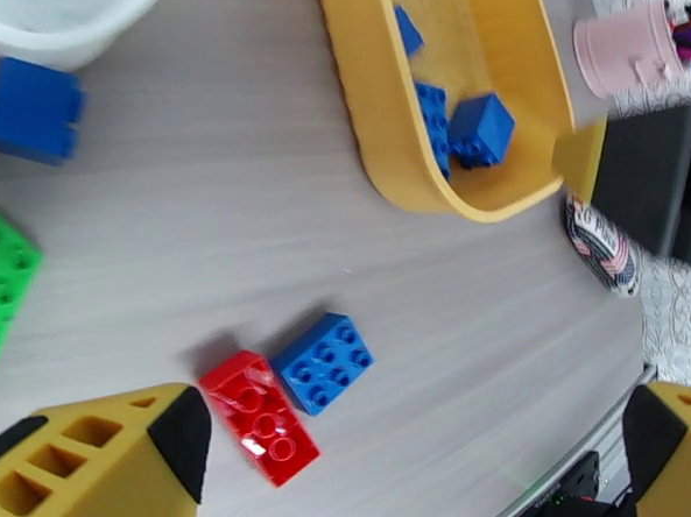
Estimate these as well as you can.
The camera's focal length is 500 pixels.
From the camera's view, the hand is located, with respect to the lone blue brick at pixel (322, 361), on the right.
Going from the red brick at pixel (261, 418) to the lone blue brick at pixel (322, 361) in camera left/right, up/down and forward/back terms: 2.6 centimetres right, 2.2 centimetres up and 2.6 centimetres forward.
